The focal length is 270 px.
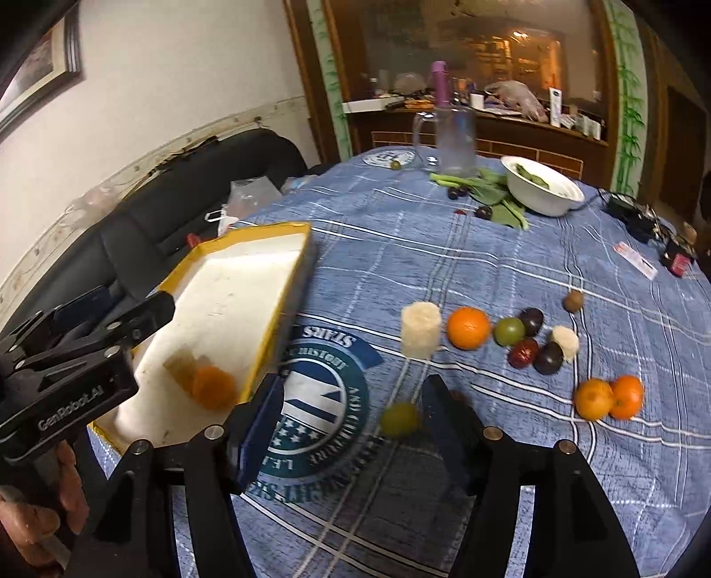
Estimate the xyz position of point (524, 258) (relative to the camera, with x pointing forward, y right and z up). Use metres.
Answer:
(0.263, 0.197, 0.054)

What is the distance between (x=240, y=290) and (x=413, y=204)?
279mm

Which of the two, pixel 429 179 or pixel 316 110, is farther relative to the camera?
pixel 316 110

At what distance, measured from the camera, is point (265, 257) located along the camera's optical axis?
0.340 m

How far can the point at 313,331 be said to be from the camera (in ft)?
0.812

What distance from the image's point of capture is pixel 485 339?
0.627ft

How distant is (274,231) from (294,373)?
19.6 cm

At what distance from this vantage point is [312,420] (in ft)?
0.603

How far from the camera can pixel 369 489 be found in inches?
5.58

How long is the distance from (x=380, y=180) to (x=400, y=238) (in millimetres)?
224

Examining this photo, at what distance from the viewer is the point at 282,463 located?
163mm

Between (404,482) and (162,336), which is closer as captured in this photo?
(404,482)

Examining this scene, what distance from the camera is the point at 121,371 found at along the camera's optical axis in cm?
7.0

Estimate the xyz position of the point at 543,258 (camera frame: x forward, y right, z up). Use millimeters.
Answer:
(257, 224, 56)

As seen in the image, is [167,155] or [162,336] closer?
[162,336]

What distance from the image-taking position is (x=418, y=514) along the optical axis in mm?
123

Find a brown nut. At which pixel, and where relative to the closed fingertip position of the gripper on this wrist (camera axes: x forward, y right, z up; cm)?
(573, 300), offset (6.7, 21.2, 4.2)

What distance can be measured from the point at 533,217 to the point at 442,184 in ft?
0.573

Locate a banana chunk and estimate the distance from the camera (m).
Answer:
(420, 329), 0.190 m

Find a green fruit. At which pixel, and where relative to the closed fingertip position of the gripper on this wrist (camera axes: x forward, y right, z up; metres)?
(400, 418), offset (0.029, 0.030, -0.033)
